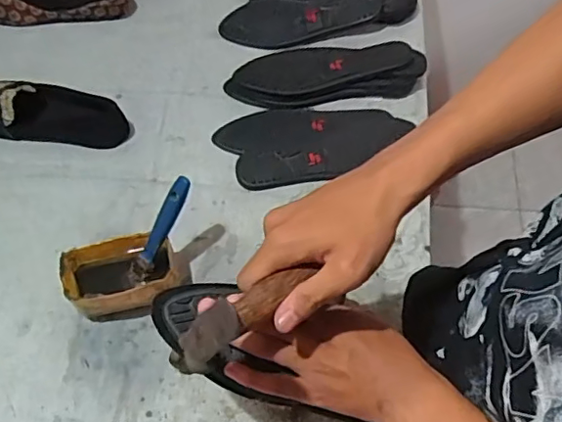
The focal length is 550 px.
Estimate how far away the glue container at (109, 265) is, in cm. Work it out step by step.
Edges: (63, 295), (187, 265)
Physical span across the line of sight ≈ 14.9 cm
Apparent span = √((187 − 63)² + (295 − 265)²) = 128 px
Depth = focal length × physical span ÷ apparent span = 550 × 14.9 ÷ 128 = 64.0 cm
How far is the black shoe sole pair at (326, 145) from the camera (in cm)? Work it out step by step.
Edges: (225, 150), (411, 122)
Physical span across the line of sight ≈ 25.3 cm
Apparent span = √((411 − 225)² + (150 − 122)²) = 188 px
Depth = focal length × physical span ÷ apparent span = 550 × 25.3 ÷ 188 = 74.0 cm
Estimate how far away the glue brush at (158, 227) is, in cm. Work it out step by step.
Edges: (187, 177), (132, 286)
Physical span across the line of sight ≈ 13.7 cm
Apparent span = √((187 − 132)² + (286 − 177)²) = 122 px
Depth = focal length × physical span ÷ apparent span = 550 × 13.7 ÷ 122 = 61.8 cm
